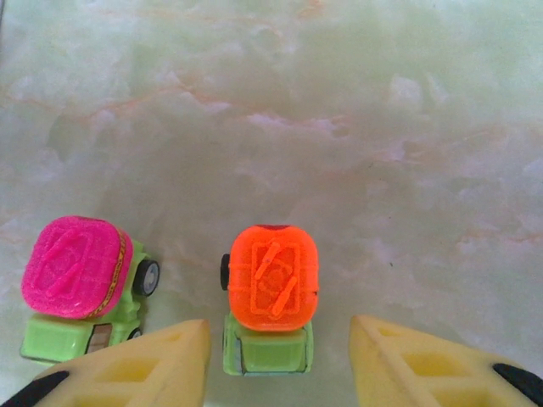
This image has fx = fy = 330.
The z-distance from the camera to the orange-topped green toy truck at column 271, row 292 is eighty-eight millimetres.
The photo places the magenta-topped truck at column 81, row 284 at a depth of ninety-one millimetres.
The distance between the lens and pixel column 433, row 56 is one hundred thirty-nine millimetres.
